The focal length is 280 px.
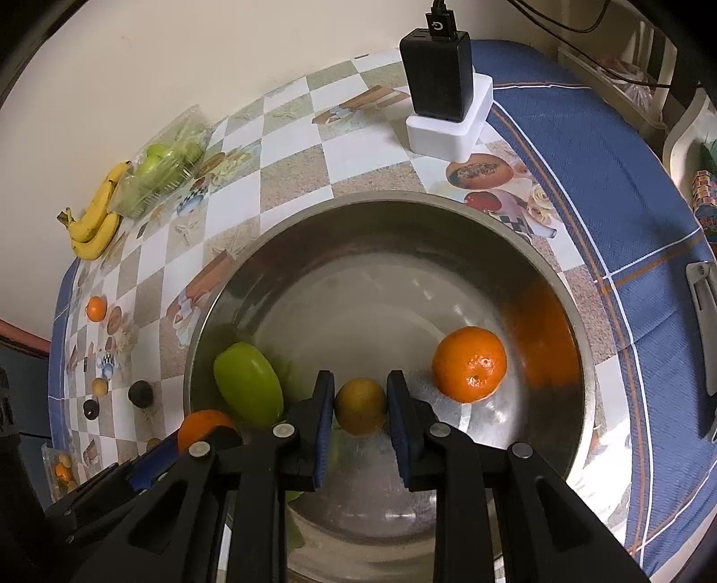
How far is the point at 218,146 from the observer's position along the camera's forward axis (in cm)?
29.2

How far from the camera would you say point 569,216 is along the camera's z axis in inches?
5.63

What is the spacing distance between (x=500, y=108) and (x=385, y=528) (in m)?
0.349

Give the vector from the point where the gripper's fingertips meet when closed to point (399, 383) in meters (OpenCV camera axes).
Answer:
(0.016, -0.006, -0.020)

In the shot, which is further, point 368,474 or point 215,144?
point 215,144

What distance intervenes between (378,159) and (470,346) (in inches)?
6.54

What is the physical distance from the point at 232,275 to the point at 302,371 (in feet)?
0.252

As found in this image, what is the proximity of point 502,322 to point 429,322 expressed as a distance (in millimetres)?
42

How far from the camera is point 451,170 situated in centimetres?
18.0

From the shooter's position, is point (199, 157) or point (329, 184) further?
point (199, 157)

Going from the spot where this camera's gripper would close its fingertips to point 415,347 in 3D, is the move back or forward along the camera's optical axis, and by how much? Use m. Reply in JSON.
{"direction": "forward", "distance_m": 0.023}

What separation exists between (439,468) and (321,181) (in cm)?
21.4

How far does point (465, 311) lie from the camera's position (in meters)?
0.148

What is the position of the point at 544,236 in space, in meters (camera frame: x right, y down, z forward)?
(0.123, -0.047, 0.146)

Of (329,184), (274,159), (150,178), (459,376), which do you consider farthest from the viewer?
(150,178)

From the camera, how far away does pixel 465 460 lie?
0.064m

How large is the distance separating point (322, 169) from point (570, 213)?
0.202 meters

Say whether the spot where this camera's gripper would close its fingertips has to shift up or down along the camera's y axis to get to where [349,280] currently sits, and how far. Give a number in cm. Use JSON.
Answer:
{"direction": "up", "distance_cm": 5.4}

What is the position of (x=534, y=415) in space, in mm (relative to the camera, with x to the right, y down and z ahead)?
(95, 57, 117)

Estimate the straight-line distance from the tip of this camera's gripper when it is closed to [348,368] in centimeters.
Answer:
3.1

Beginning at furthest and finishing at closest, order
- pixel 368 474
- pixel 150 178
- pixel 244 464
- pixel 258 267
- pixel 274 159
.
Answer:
pixel 150 178 > pixel 274 159 > pixel 258 267 > pixel 368 474 > pixel 244 464

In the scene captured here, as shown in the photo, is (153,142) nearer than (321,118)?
No

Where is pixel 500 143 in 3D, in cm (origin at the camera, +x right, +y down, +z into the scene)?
(11.9, -13.6, 17.4)

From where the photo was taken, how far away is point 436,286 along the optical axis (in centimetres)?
15.6

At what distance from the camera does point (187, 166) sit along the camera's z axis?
0.280 m

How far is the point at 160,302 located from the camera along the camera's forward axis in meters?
0.231

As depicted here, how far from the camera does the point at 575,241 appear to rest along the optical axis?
13.8 centimetres
